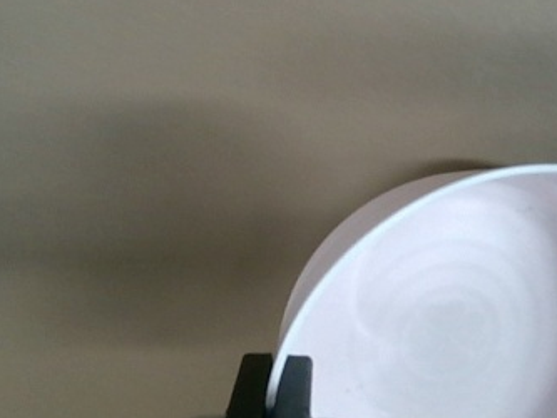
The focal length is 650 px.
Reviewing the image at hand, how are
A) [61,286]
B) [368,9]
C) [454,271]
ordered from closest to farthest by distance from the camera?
1. [454,271]
2. [368,9]
3. [61,286]

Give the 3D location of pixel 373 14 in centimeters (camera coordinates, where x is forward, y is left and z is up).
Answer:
(21.7, -3.3, 6.7)

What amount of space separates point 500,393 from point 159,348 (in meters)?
0.125

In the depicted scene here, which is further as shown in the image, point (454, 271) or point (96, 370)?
point (96, 370)

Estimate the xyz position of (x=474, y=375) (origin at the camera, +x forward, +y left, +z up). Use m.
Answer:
(0.196, -0.060, -0.050)

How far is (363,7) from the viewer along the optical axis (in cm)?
21.6

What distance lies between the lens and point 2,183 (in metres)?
0.230

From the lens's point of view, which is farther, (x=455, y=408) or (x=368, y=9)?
(x=368, y=9)

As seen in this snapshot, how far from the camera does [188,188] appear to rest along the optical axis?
233 millimetres

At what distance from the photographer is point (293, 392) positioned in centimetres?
14.4

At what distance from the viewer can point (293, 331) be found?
15.6 cm

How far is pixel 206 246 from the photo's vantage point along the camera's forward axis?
0.786 feet

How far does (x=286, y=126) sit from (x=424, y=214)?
0.229 ft

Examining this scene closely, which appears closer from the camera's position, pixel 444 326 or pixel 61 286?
pixel 444 326

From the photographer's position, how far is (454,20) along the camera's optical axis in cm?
21.7

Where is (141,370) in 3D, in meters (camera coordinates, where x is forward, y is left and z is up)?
(0.254, 0.052, -0.061)

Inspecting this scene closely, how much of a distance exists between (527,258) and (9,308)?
0.595 ft

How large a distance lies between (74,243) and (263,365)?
0.109 metres

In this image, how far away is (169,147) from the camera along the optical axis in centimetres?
22.8

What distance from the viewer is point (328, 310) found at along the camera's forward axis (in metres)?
0.182

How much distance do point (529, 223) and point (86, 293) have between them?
0.157 m

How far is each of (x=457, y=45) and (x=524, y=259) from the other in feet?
0.260

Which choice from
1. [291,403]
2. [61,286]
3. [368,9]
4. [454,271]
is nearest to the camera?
[291,403]
